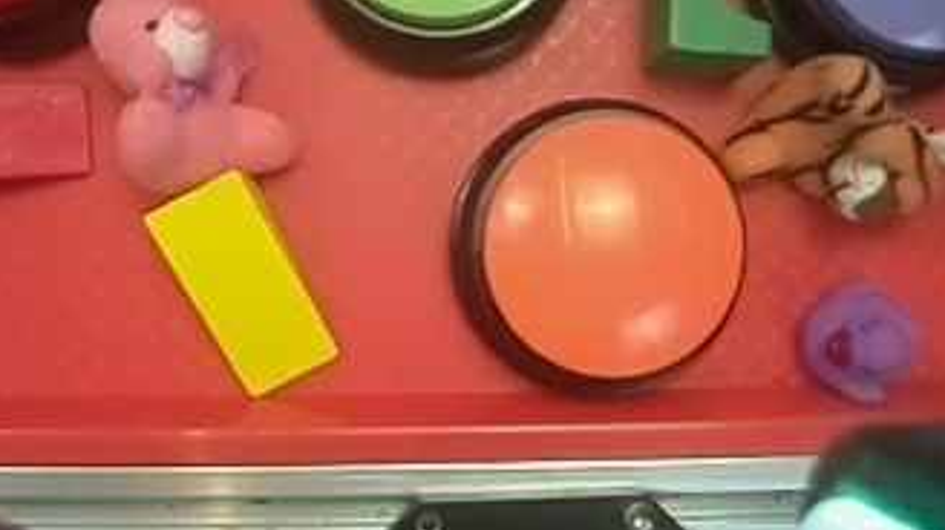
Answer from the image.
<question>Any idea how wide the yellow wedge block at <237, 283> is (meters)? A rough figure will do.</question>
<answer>0.03 meters</answer>
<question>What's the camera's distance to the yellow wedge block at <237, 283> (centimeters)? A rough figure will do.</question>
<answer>27 centimeters</answer>
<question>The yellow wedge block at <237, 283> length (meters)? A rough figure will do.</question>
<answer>0.06 meters</answer>
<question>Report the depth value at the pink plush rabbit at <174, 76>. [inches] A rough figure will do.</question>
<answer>10 inches</answer>
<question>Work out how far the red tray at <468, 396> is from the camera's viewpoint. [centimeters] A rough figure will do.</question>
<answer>29 centimeters</answer>
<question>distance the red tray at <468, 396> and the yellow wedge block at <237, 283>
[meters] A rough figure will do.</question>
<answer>0.08 meters</answer>
